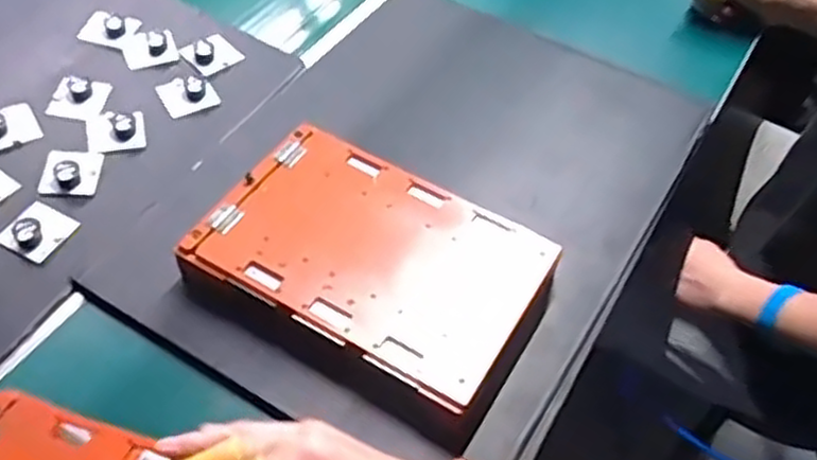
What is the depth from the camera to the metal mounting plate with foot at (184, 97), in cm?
75.9
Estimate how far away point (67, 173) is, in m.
0.673
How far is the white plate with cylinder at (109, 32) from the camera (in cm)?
79.6
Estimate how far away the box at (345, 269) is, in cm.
62.0
